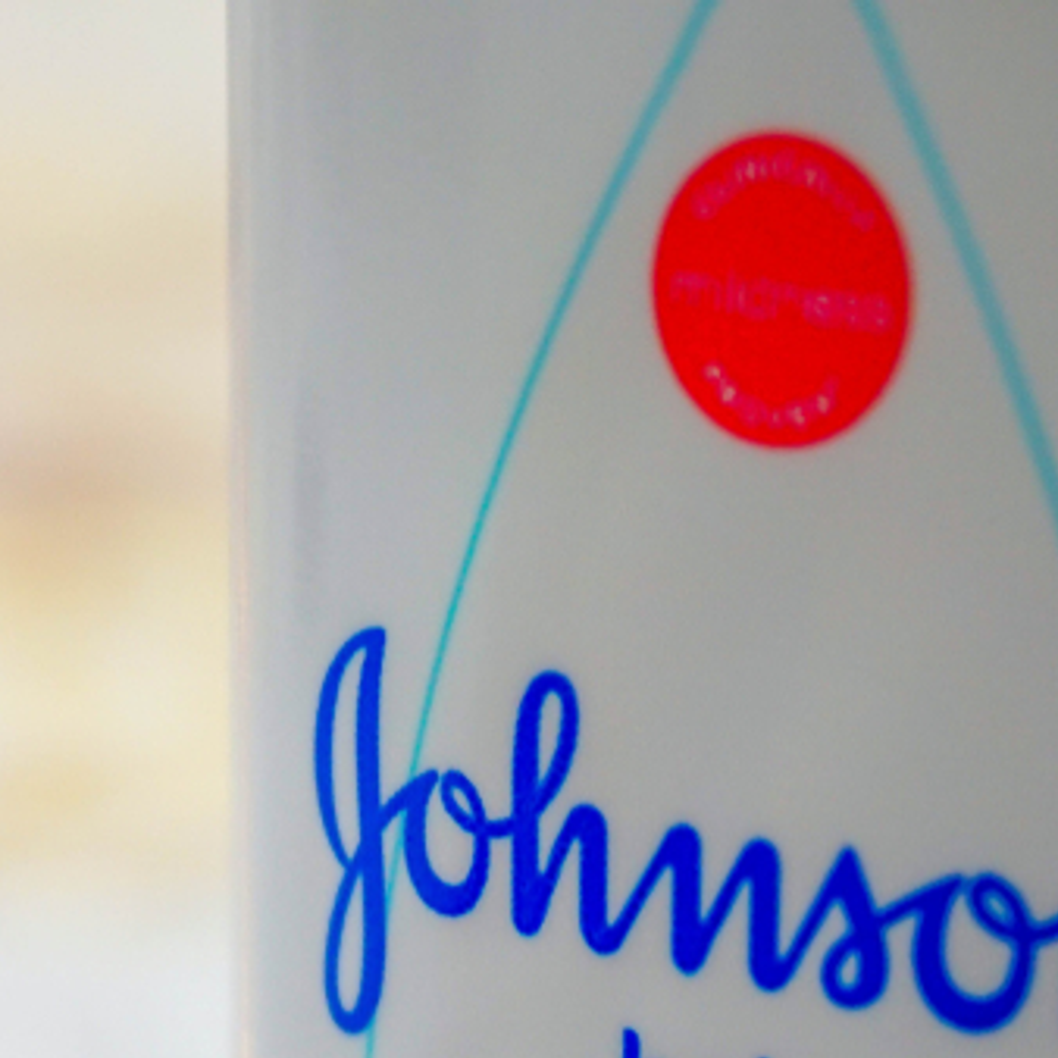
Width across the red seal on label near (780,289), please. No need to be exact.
13 millimeters.
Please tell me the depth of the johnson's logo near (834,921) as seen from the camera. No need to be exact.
198 millimeters.
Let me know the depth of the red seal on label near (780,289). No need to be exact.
193 millimeters.
